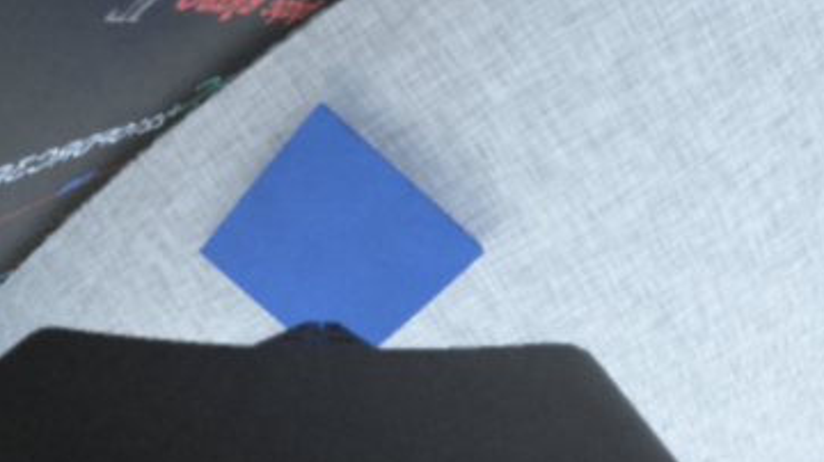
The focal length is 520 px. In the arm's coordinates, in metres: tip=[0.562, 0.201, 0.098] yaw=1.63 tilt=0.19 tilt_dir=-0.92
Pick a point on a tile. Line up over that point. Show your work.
Tile: pixel (339, 236)
Spot straight below the gripper: (353, 258)
Error right in the image: about -0.005 m
Error up in the image: about 0.009 m
Image right, in the arm's axes = (cos(yaw), sin(yaw)) = (cos(1.63), sin(1.63)) = (-0.059, 0.998)
Image up, in the arm's axes = (-sin(yaw), cos(yaw)) = (-0.998, -0.059)
Move = error right * image right + error up * image up = -0.005 * (-0.059, 0.998) + 0.009 * (-0.998, -0.059) = (-0.009, -0.006) m
Goal = tip + move = (0.562, 0.201) + (-0.009, -0.006) = (0.553, 0.195) m
Distance to move = sqrt((-0.009)^2 + (-0.006)^2) = 0.011 m
Lined up before moving (within 0.02 m)? 0.011 < 0.02, so yes
